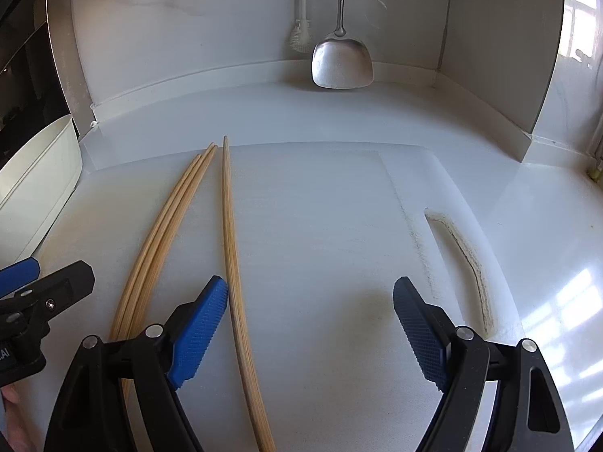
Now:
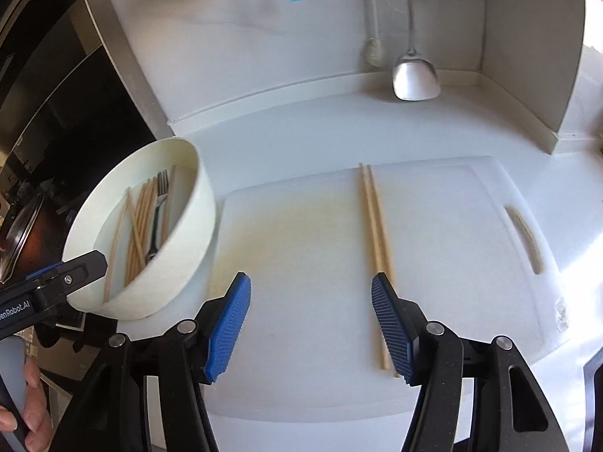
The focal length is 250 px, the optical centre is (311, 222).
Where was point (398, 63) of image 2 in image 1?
[320, 43]
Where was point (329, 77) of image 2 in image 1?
[247, 64]
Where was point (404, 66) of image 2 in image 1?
[325, 46]
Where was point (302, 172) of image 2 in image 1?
[158, 154]
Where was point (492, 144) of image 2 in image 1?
[433, 138]
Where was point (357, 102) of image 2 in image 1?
[269, 89]
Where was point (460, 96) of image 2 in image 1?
[406, 92]
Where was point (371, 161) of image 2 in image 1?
[237, 143]
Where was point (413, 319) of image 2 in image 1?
on the gripper
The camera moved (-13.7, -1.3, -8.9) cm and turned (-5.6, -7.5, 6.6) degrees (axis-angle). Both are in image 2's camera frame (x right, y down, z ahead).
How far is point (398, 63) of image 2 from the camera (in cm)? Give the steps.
Match in image 1: (320, 43)
Lens distortion: too large to triangulate
Depth by eye ≈ 36.5 cm
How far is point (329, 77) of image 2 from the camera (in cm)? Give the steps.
Match in image 1: (247, 64)
Lens distortion: too large to triangulate
Depth by eye ≈ 44.4 cm
